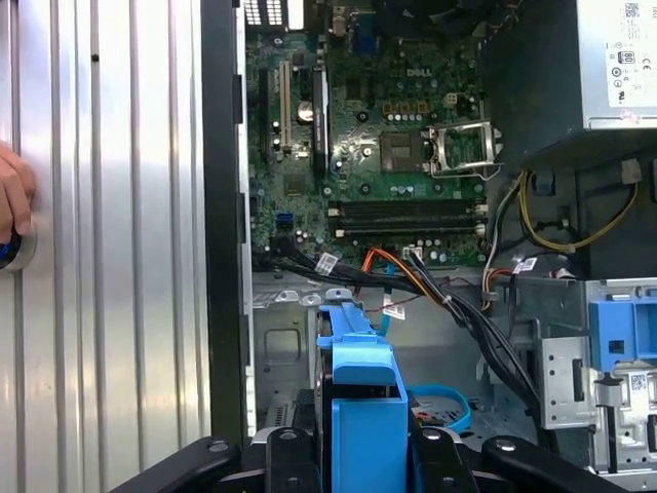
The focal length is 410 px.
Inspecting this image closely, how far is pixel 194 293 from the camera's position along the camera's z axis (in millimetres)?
418

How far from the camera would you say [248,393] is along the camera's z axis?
0.829 ft

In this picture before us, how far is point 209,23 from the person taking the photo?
252 mm

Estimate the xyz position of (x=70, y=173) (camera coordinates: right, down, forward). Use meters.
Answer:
(-0.264, -0.082, 0.415)

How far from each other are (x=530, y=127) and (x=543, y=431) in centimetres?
24.4

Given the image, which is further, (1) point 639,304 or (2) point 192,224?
(2) point 192,224

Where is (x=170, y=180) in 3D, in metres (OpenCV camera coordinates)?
(-0.162, -0.075, 0.421)

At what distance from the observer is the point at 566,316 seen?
297 mm

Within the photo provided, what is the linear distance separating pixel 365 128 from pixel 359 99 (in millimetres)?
32

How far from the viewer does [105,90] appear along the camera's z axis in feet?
1.381

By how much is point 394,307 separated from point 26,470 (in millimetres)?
399

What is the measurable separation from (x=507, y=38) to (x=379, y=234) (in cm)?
22.0

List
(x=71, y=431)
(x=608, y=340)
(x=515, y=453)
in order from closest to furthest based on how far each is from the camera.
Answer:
(x=515, y=453)
(x=608, y=340)
(x=71, y=431)

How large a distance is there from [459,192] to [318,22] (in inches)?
8.67

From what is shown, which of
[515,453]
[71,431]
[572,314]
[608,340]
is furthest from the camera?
[71,431]

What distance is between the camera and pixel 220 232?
248 mm

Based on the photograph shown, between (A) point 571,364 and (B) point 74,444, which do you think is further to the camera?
(B) point 74,444

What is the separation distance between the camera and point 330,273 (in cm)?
34.4

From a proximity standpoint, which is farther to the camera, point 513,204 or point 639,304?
point 513,204

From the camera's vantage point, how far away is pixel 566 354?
0.889 feet

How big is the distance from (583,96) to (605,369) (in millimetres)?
187

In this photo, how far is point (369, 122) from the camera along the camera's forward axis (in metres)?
0.416

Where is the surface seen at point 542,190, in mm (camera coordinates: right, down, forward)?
(232, -67, 434)
